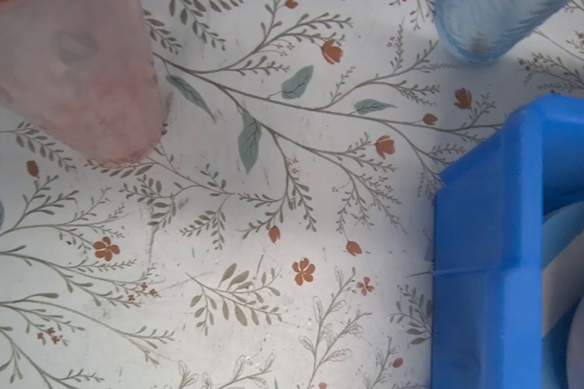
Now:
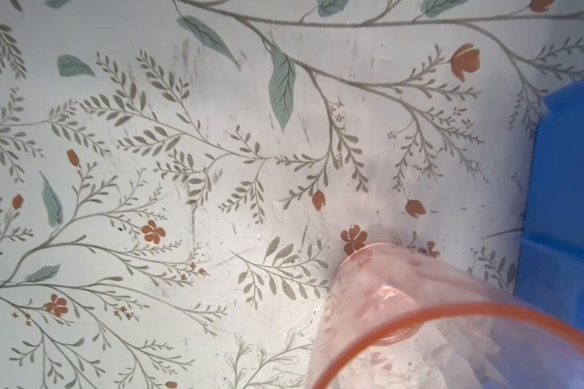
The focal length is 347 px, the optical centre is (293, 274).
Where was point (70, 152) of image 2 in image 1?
[30, 162]
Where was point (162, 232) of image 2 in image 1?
[116, 249]
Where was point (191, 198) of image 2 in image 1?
[154, 220]
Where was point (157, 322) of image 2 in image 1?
[90, 347]
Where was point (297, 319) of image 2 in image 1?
[247, 346]
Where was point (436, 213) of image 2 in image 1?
[370, 254]
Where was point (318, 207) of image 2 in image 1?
[273, 240]
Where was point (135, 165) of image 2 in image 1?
[100, 184]
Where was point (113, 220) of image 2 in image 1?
[62, 233]
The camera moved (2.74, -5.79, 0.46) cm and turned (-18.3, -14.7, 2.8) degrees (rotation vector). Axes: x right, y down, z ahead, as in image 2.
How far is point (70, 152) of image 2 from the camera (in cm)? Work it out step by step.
In image 1: (30, 162)
Lens distortion: small, but non-square pixels can throw off triangulation
Depth ≈ 21.6 cm
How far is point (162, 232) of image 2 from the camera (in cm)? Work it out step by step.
In image 1: (116, 249)
Lens distortion: small
Corrected for the turn = (116, 249) rotated by (18.3, 14.7, -2.8) degrees = (206, 145)
Disparity in y = 145 − 232 = -87 px
Pixels from centre = 145 − 274 = -129 px
Depth = (focal length × move down − pixels from centre × move ahead) ÷ disparity = (347 × (-5.79) − (-129) × 0.46) ÷ (-87) = (-2009.13 − (-59.34)) ÷ (-87) = -1949.79 ÷ (-87) = 22.4 cm
